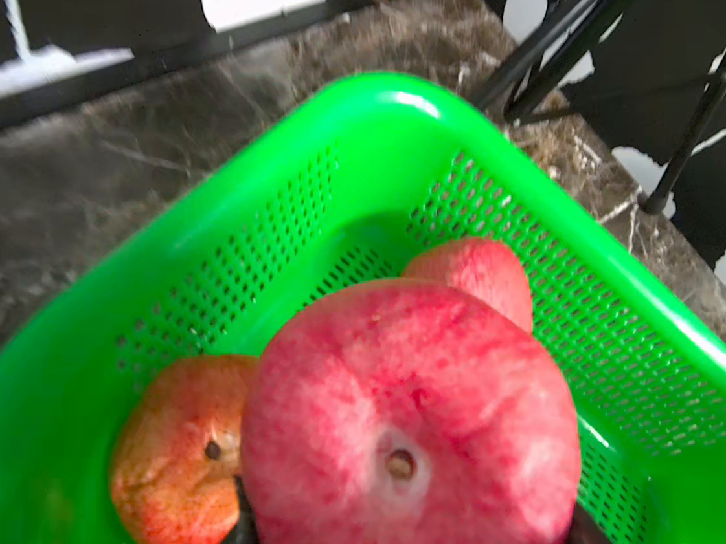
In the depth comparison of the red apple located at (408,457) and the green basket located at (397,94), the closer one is the red apple.
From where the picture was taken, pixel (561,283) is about 25.4 cm away.
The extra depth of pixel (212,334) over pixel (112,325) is 6.5 cm.
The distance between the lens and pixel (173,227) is 15.9 cm.
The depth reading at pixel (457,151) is 24.5 cm.
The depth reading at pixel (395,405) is 8.1 cm.
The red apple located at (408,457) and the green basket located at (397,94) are 19.0 cm apart.
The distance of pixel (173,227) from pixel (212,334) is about 6.9 cm.
